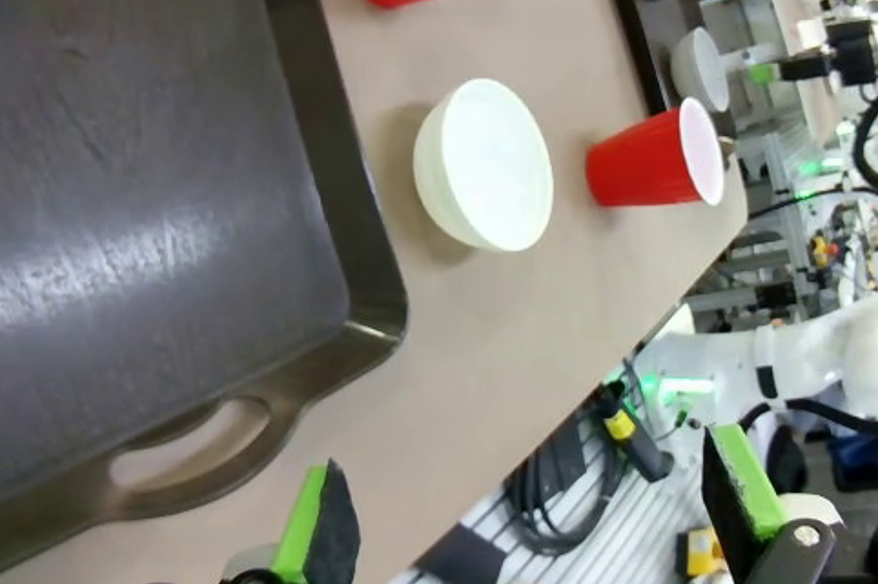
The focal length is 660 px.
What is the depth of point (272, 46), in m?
0.360
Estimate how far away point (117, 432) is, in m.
0.250
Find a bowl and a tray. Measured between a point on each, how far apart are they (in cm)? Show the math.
Bowl: at (485, 184), depth ≈ 42.9 cm
Tray: at (153, 239), depth ≈ 28.5 cm
Offset in the image plane ≈ 15.9 cm
Depth offset = 42.9 − 28.5 = 14.4 cm
Straight-line distance = √(offset in the image plane² + depth offset²) = √(15.9² + 14.4²) = 21.5 cm
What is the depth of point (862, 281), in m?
2.811
